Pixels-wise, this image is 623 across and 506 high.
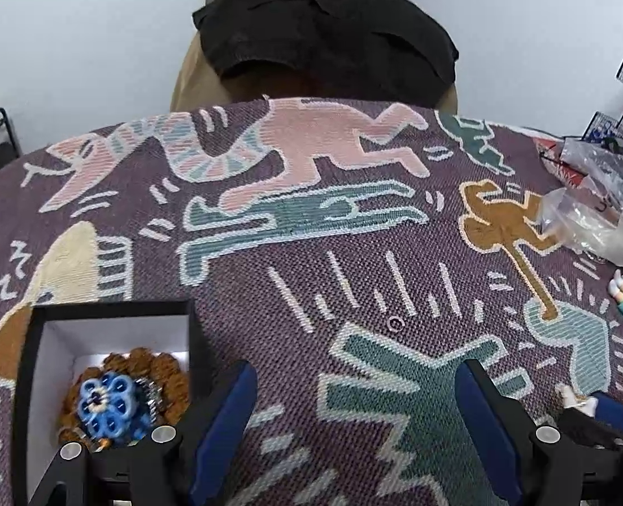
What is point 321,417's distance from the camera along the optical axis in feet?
0.627

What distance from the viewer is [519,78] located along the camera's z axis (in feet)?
2.843

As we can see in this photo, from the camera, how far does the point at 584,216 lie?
31.8cm

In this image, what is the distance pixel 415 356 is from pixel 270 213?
169 mm

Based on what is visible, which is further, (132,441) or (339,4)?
(339,4)

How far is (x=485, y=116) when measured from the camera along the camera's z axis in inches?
41.40

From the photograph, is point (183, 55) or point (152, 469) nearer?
point (152, 469)

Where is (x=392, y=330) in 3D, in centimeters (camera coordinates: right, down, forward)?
(5.6, 5.4, 23.3)

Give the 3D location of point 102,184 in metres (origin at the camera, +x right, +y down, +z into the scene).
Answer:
(-0.220, -0.073, 0.312)

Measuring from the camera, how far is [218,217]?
293 mm

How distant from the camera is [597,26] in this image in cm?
53.6

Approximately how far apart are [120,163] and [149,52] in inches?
51.73

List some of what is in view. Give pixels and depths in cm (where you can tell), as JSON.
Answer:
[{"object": "purple patterned tablecloth", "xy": [249, 287], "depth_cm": 24.9}, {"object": "black jewelry box", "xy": [35, 388]}, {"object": "patterned cloth", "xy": [385, 230], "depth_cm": 30.1}]

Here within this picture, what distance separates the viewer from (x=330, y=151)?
378mm

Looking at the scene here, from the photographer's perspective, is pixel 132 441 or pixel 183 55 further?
pixel 183 55

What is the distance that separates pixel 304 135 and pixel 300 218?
0.418 feet

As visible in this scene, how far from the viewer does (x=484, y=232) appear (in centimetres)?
31.7

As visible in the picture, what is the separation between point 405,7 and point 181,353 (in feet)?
2.231
